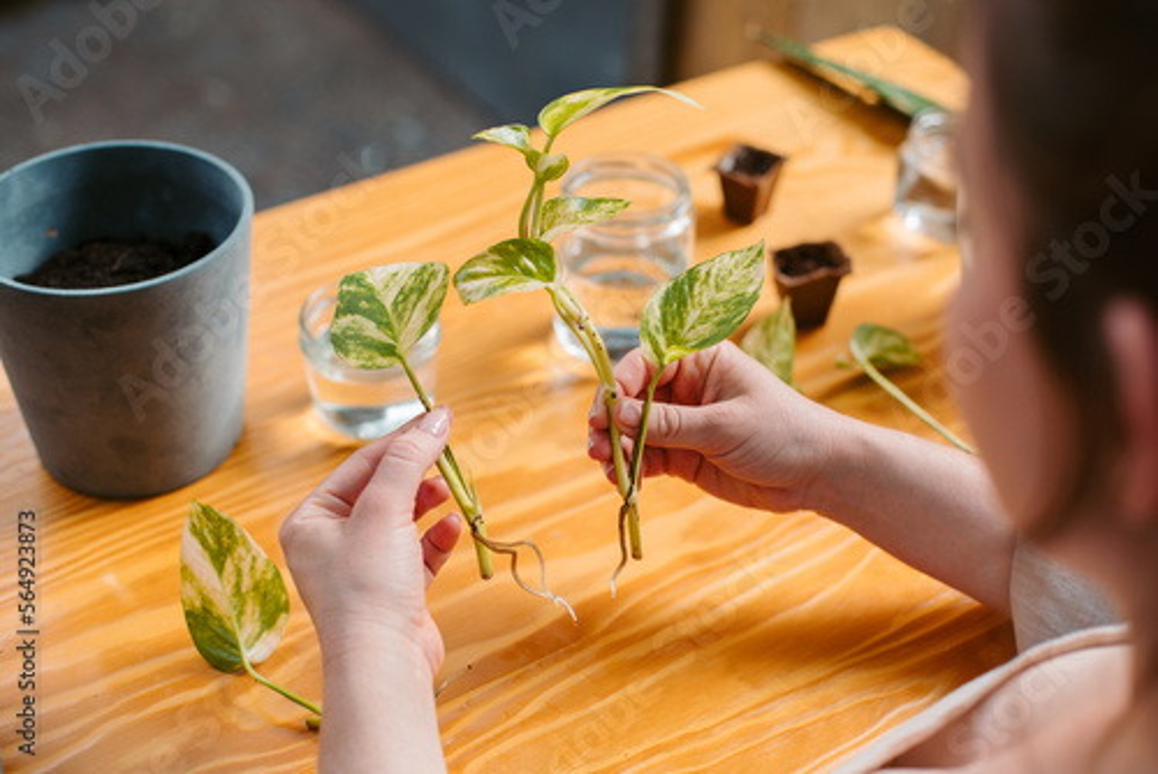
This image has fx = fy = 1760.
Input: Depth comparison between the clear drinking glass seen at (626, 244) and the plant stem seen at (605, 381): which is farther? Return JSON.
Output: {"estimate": "clear drinking glass"}
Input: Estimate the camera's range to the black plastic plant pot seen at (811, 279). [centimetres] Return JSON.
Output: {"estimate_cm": 99}
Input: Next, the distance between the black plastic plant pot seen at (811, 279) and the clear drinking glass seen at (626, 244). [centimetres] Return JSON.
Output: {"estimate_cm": 11}
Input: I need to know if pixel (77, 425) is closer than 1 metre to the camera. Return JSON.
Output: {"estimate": true}
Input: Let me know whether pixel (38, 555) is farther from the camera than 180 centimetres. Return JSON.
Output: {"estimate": false}
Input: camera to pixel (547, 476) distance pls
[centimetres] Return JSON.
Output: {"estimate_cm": 92}
